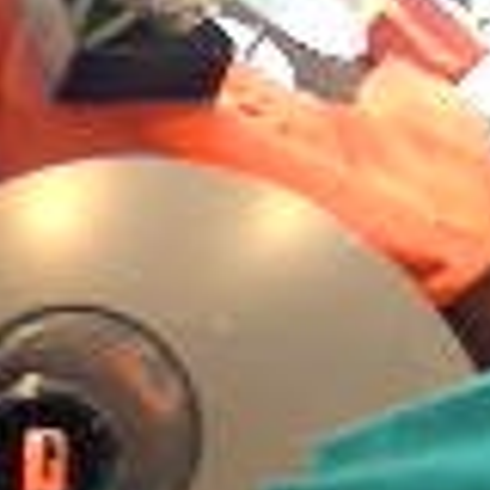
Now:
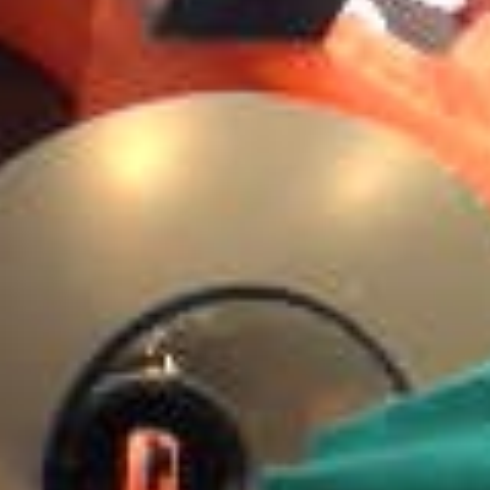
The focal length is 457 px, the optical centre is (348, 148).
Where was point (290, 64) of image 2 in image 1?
[187, 125]
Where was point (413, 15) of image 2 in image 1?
[315, 65]
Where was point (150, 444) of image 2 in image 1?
[49, 440]
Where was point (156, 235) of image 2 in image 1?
[55, 285]
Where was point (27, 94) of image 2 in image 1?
out of view
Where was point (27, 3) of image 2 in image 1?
out of view
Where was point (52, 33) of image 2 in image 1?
out of view
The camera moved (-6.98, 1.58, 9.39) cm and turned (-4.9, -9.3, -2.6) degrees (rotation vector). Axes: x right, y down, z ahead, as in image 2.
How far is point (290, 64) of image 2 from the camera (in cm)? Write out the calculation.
Match in image 1: (187, 125)
Lens distortion: too large to triangulate
Depth ≈ 83.2 cm
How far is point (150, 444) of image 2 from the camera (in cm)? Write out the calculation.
Match in image 1: (49, 440)
Lens distortion: too large to triangulate
Depth ≈ 21.2 cm
